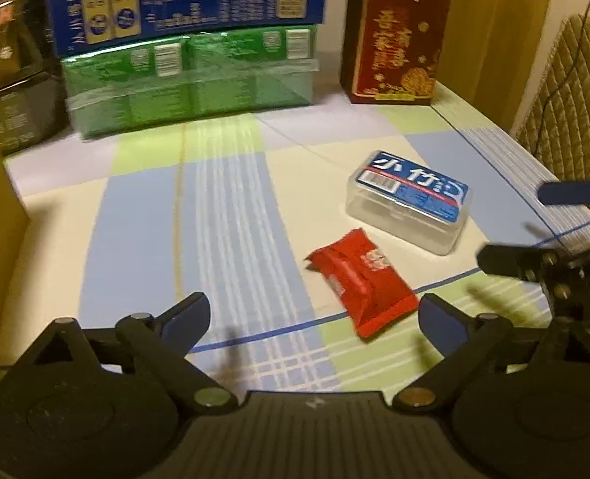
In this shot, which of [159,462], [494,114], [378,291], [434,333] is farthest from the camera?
[494,114]

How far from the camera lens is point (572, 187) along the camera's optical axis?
0.175m

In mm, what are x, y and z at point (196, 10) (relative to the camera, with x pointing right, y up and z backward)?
(-96, 212, -268)

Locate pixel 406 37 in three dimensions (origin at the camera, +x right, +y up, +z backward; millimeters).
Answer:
(117, 215, -314)

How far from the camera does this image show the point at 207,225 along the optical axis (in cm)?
24.5

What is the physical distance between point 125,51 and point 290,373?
30.9 cm

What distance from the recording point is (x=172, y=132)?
0.332 meters

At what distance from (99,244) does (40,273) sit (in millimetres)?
53

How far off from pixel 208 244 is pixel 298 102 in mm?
213

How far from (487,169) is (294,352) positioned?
0.260 meters

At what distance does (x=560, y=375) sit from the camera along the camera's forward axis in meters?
0.055

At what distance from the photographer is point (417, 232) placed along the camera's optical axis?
22.8 cm

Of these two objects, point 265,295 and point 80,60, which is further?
point 80,60

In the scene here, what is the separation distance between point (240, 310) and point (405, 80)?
12.52 inches

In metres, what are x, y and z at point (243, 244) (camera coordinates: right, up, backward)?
(-0.035, -0.003, -0.234)

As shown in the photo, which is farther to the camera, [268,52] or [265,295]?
[268,52]

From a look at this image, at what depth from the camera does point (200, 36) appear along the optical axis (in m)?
0.286

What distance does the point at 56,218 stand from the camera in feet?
0.796

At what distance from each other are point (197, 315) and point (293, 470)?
0.094m

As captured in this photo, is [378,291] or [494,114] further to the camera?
[494,114]

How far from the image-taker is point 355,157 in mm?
308

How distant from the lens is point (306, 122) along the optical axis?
34.8 cm

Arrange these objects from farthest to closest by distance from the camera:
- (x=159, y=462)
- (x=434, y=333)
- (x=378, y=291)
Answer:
1. (x=378, y=291)
2. (x=434, y=333)
3. (x=159, y=462)
